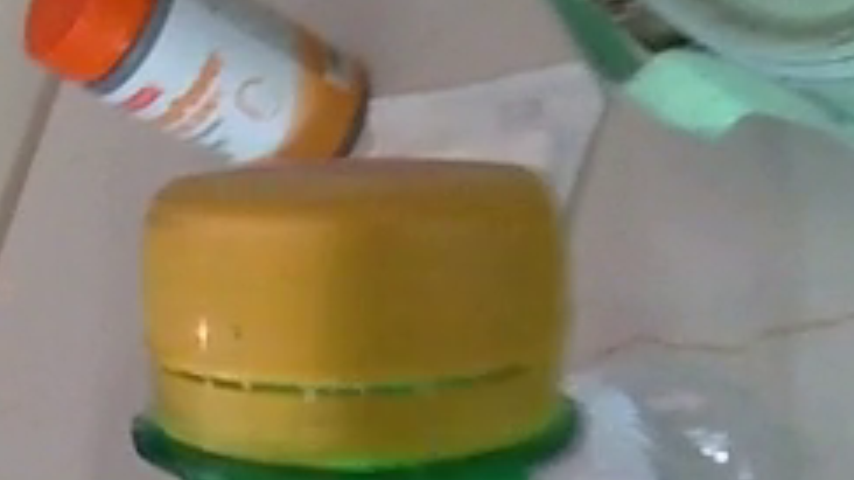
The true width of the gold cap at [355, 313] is 0.028 metres.
